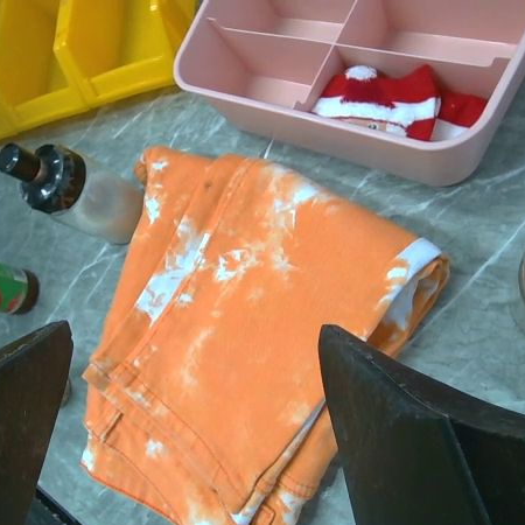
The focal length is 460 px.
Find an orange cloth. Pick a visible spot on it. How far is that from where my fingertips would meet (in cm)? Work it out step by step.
Where the fingertips would meet: pixel (191, 334), depth ≈ 14.9 cm
Orange cloth: pixel (208, 426), depth ≈ 34.2 cm
Ahead = object depth − fingertip depth = 34.2 − 14.9 = 19.3 cm
Right of the fingertips ≈ 0.5 cm
Down from the fingertips ≈ 9.2 cm
Straight-line distance = √(ahead² + right² + down²) = √(19.3² + 0.5² + 9.2²) = 21.4 cm
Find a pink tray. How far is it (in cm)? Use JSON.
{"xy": [260, 58], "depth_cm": 38.9}
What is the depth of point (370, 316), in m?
0.280
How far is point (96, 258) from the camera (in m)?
0.483
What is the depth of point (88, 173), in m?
0.390
